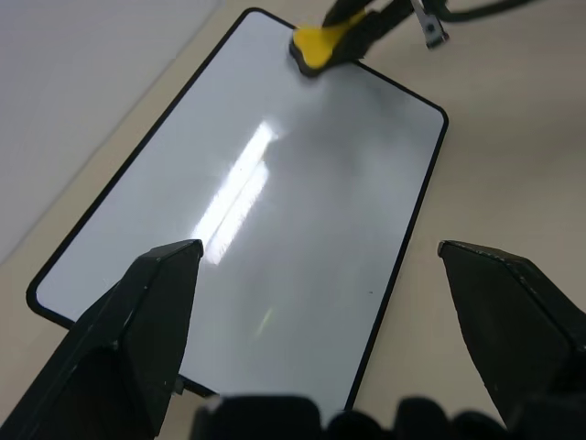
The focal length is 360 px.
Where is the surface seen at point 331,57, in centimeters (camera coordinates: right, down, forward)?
(2.8, -12.0, 26.2)

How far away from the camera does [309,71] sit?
0.901ft

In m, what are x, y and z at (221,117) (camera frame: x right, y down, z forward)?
(-0.054, -0.078, 0.271)

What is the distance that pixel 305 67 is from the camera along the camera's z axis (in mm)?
273

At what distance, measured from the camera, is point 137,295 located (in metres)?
0.067

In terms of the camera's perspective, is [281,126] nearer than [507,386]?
No

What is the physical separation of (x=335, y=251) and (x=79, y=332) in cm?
19.9

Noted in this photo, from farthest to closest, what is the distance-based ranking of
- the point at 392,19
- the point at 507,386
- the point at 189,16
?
the point at 189,16 > the point at 392,19 > the point at 507,386

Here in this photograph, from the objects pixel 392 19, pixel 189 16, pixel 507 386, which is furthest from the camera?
pixel 189 16

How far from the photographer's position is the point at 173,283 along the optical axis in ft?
0.266

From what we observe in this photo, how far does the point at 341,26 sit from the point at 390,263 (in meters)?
0.172

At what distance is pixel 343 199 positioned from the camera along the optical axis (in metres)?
0.262

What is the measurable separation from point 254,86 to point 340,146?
8.2cm

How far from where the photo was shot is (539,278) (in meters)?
0.072

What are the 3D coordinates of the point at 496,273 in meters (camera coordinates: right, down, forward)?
(0.045, 0.012, 0.079)

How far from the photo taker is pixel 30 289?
23.6 centimetres

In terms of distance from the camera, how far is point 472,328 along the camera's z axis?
0.284ft

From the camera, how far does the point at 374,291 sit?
0.247 m

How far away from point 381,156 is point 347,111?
45mm

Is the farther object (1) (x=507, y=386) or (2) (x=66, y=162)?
(2) (x=66, y=162)

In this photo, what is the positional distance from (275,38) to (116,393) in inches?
11.81

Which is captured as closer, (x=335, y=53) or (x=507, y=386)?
(x=507, y=386)

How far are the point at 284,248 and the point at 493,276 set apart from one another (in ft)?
0.555
